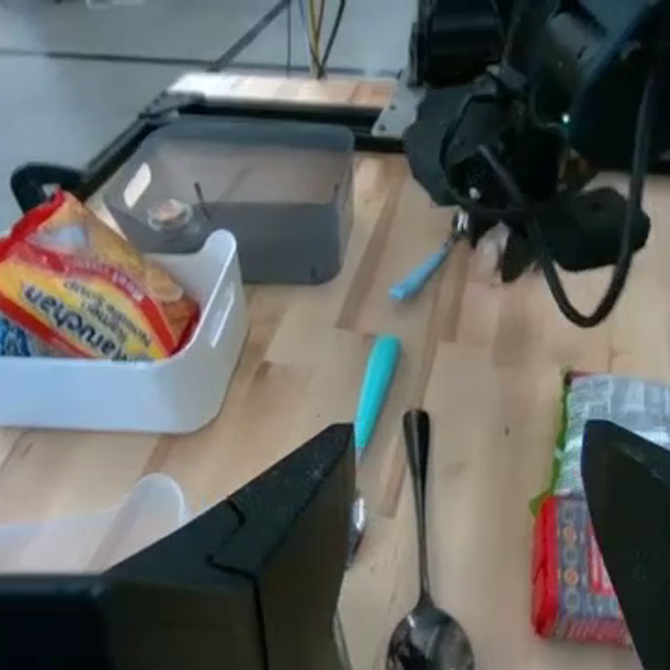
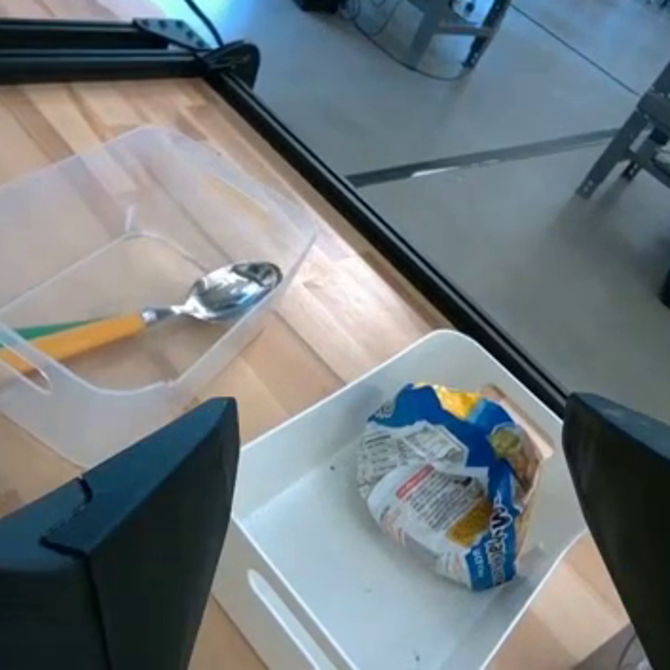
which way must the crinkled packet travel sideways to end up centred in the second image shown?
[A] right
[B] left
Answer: B
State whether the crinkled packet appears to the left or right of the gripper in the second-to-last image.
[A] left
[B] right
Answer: A
